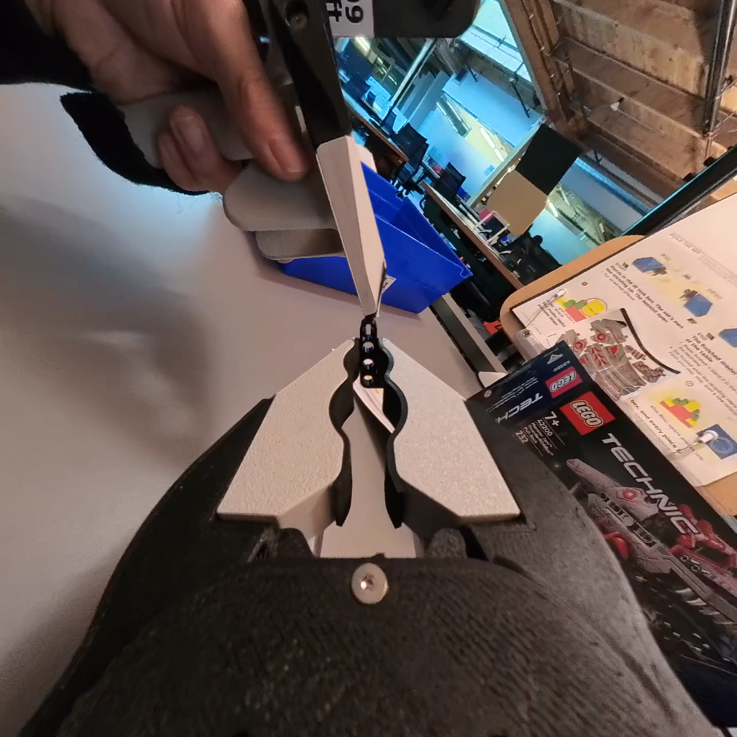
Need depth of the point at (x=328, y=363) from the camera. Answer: approximately 11.1 cm
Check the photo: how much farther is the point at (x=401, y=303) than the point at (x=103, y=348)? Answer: approximately 30.5 cm
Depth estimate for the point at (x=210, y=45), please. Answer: approximately 11.1 cm
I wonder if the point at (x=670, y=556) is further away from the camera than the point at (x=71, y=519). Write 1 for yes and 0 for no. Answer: 1
